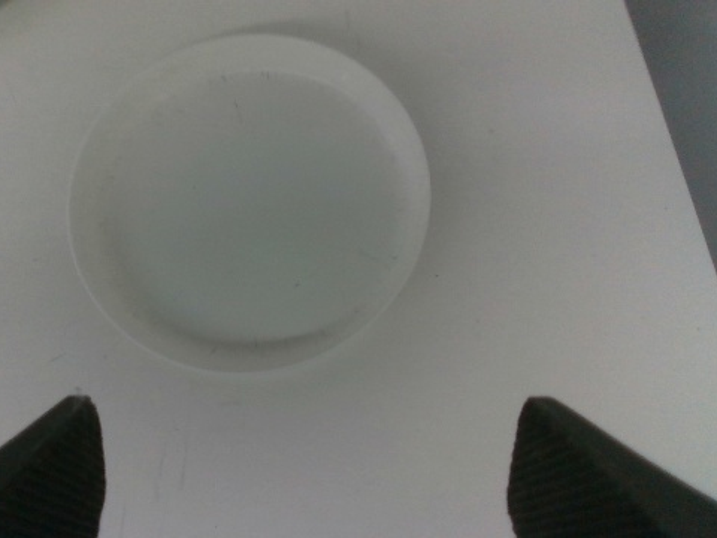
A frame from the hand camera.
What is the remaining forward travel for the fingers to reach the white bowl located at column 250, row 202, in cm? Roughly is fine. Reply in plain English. About 26 cm, forward only.
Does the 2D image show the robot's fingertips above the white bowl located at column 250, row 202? No.
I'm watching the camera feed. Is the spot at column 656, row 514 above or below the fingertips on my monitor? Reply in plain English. In the photo, the spot at column 656, row 514 is below the fingertips.
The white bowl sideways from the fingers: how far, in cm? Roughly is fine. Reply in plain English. For the white bowl: 2 cm to the left.
